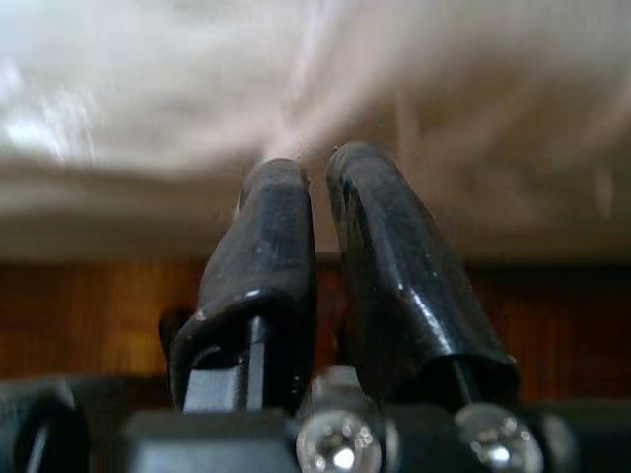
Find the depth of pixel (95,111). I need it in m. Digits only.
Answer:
0.261
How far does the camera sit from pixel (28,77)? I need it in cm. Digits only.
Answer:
27.2
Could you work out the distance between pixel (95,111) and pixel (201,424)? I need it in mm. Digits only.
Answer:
268
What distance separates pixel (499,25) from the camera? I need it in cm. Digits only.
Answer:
11.1
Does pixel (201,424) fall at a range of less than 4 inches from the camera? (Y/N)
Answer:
Y
